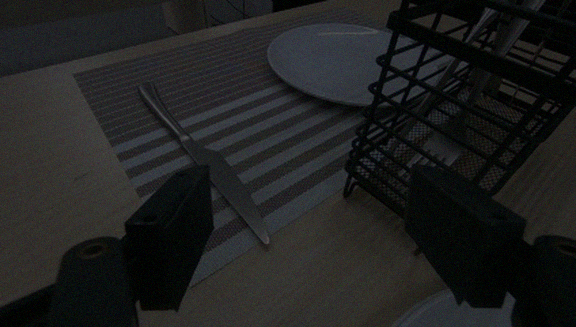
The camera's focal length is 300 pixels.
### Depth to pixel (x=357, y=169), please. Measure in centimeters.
22.2

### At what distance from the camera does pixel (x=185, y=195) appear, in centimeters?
7.6

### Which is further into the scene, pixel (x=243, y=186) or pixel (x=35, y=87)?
pixel (x=35, y=87)

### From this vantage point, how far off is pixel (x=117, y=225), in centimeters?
20.1

